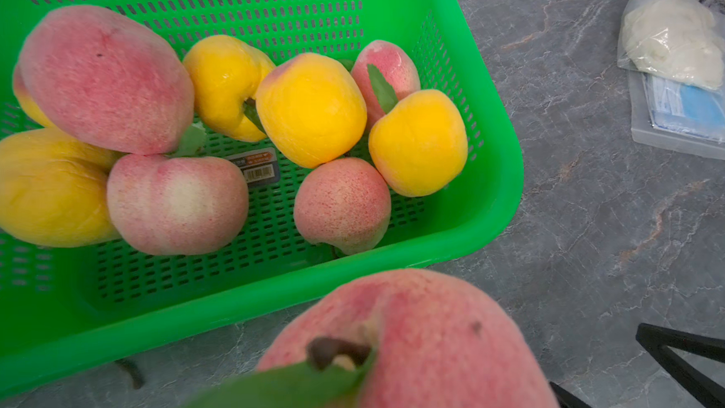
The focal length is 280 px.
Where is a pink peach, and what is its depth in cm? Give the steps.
Position in the image: (178, 203)
Opposite edges: (176, 254), (179, 158)
Apparent size = sqrt((179 - 176)^2 + (254 - 158)^2) = 96 px
Physical size: about 6.0 cm
Depth = focal length * physical size / apparent size = 280 * 6.0 / 96 = 17.5 cm
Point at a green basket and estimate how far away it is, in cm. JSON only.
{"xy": [84, 305], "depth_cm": 20.6}
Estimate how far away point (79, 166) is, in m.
0.181
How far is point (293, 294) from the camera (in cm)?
14.4
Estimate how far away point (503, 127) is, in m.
0.188
